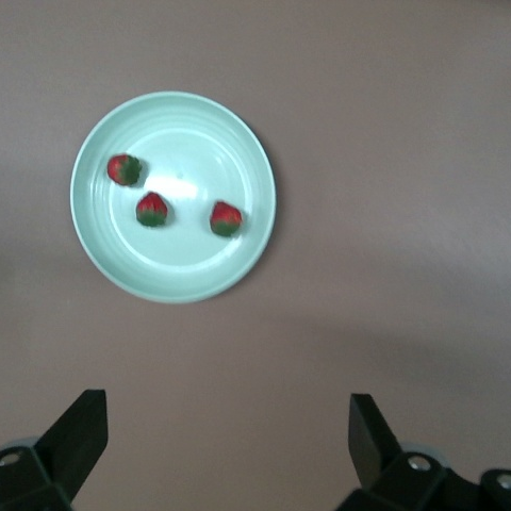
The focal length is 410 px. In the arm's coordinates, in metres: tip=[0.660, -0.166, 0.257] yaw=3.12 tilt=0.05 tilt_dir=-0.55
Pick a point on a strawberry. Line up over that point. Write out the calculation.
Strawberry: pixel (125, 167)
Spot straight below the gripper: (255, 304)
Error right in the image ≈ -0.118 m
Error up in the image ≈ 0.137 m
Image right, in the arm's axes = (cos(yaw), sin(yaw)) = (cos(3.12), sin(3.12)) = (-1.000, 0.022)
Image up, in the arm's axes = (-sin(yaw), cos(yaw)) = (-0.022, -1.000)
Move = error right × image right + error up × image up = -0.118 × (-1.000, 0.022) + 0.137 × (-0.022, -1.000) = (0.115, -0.140) m
New position = tip + move = (0.660, -0.166) + (0.115, -0.140) = (0.775, -0.306) m
Distance to move = √(0.115² + (-0.140)²) = 0.181 m
Lined up to begin with (within 0.02 m)? 0.181 ≥ 0.02, so no
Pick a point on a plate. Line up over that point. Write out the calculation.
Plate: pixel (202, 157)
Spot straight below the gripper: (255, 304)
Error right in the image ≈ -0.048 m
Error up in the image ≈ 0.149 m
Image right, in the arm's axes = (cos(yaw), sin(yaw)) = (cos(3.12), sin(3.12)) = (-1.000, 0.022)
Image up, in the arm's axes = (-sin(yaw), cos(yaw)) = (-0.022, -1.000)
Move = error right × image right + error up × image up = -0.048 × (-1.000, 0.022) + 0.149 × (-0.022, -1.000) = (0.045, -0.150) m
New position = tip + move = (0.660, -0.166) + (0.045, -0.150) = (0.705, -0.316) m
Distance to move = √(0.045² + (-0.150)²) = 0.157 m
Lined up to begin with (within 0.02 m)? 0.157 ≥ 0.02, so no
